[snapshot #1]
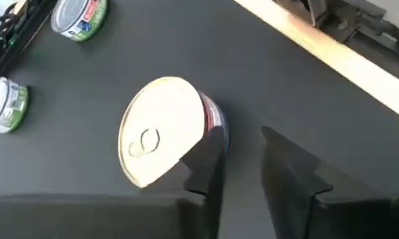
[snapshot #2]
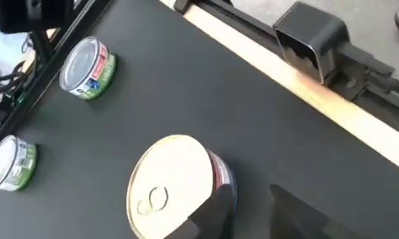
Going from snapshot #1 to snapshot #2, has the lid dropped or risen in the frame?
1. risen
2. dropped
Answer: 2.
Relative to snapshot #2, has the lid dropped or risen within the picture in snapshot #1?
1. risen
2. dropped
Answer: 1.
